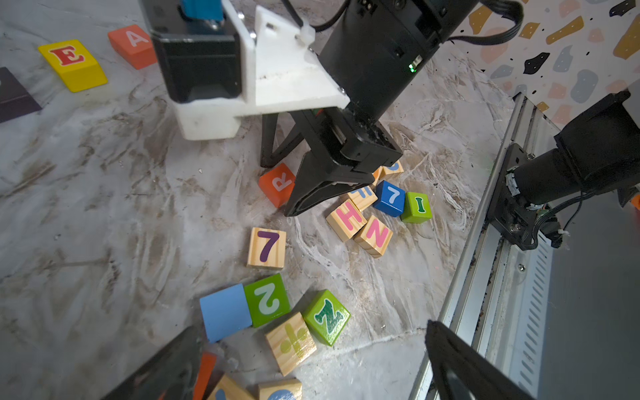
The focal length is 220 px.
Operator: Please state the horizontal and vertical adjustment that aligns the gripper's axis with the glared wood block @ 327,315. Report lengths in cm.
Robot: 0.9 cm right, 6.4 cm down.
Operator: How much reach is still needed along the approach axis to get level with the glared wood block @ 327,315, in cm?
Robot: 6.1 cm.
